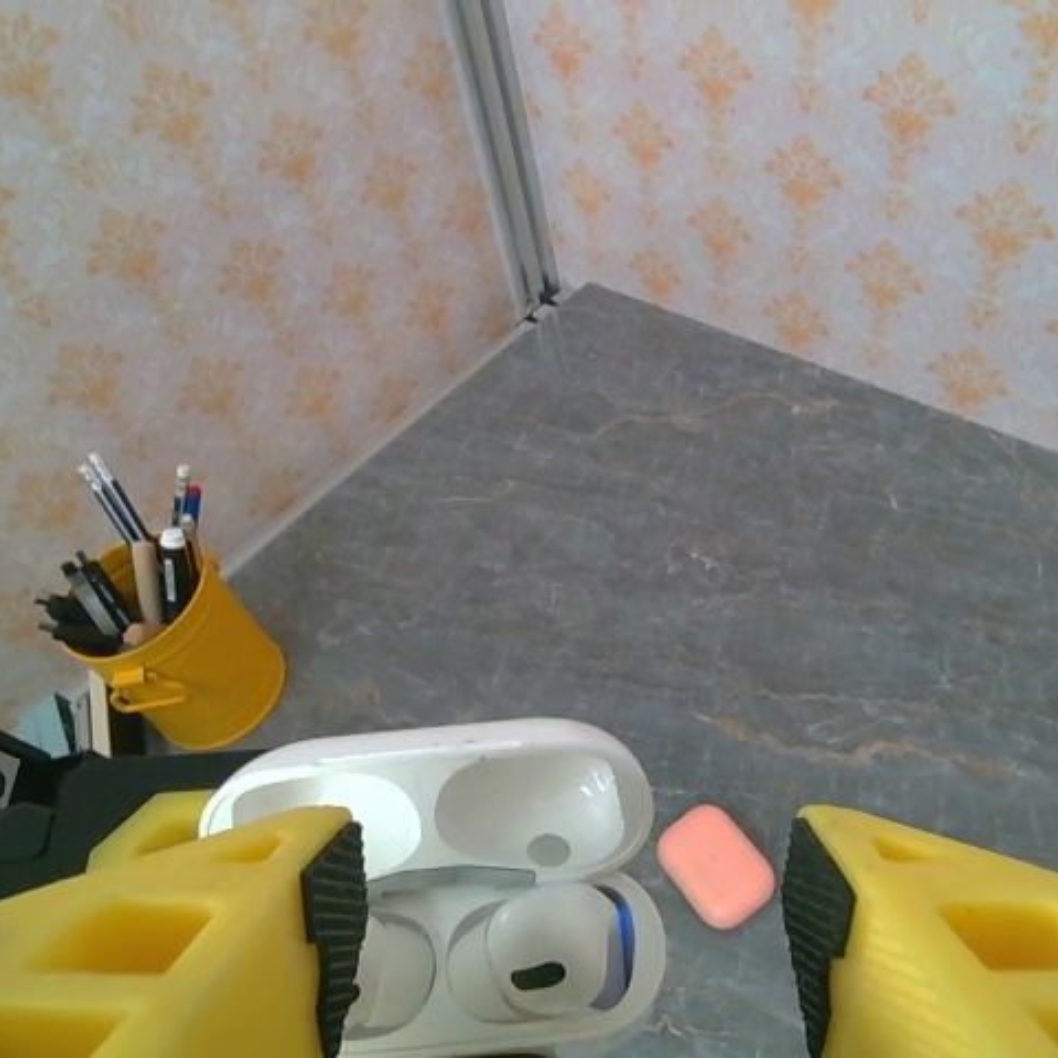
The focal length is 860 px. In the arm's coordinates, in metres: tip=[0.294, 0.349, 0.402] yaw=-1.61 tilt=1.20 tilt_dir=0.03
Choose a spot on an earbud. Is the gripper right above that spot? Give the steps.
Earbud: at (545, 957)
Going straight down, the gripper lands at: (612, 931)
Offset right in the picture ≈ -0.009 m
Offset up in the picture ≈ -0.003 m
Picture right, in the arm's axes = (cos(yaw), sin(yaw)) = (cos(-1.61), sin(-1.61)) = (-0.039, -0.999)
Picture up, in the arm's axes = (-sin(yaw), cos(yaw)) = (0.999, -0.039)
Move = offset right · picture right + offset up · picture up = -0.009 · (-0.039, -0.999) + (-0.003) · (0.999, -0.039) = (-0.003, 0.009) m
Goal = tip + move = (0.294, 0.349) + (-0.003, 0.009) = (0.291, 0.358) m
Length of the move = √((-0.003)² + 0.009²) = 0.009 m
Lined up (within 0.02 m)? 0.009 < 0.02, so yes
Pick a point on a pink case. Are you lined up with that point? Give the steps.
Pink case: at (721, 871)
Going straight down, the gripper lands at: (612, 931)
Offset right in the picture ≈ 0.013 m
Offset up in the picture ≈ 0.128 m
Picture right, in the arm's axes = (cos(yaw), sin(yaw)) = (cos(-1.61), sin(-1.61)) = (-0.039, -0.999)
Picture up, in the arm's axes = (-sin(yaw), cos(yaw)) = (0.999, -0.039)
Move = offset right · picture right + offset up · picture up = 0.013 · (-0.039, -0.999) + 0.128 · (0.999, -0.039) = (0.127, -0.018) m
Goal = tip + move = (0.294, 0.349) + (0.127, -0.018) = (0.421, 0.331) m
Length of the move = √(0.127² + (-0.018)²) = 0.128 m
Lined up (within 0.02 m)? 0.128 ≥ 0.02, so no
